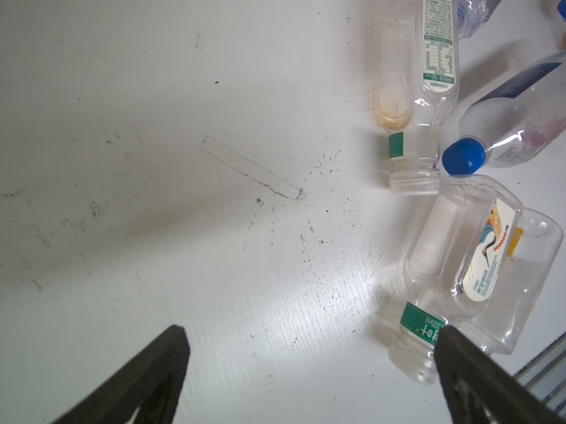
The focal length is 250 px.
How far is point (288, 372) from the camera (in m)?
0.206
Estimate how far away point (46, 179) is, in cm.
16.3
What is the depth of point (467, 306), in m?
0.195
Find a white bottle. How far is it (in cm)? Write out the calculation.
Location: (519, 117)
Edge pixels: (501, 85), (543, 147)
Size in pixels = √((543 - 501)² + (147 - 85)²) = 75 px
Physical size ≈ 6.4 cm
Depth = focal length × physical size / size in pixels = 250 × 6.4 / 75 = 21.3 cm
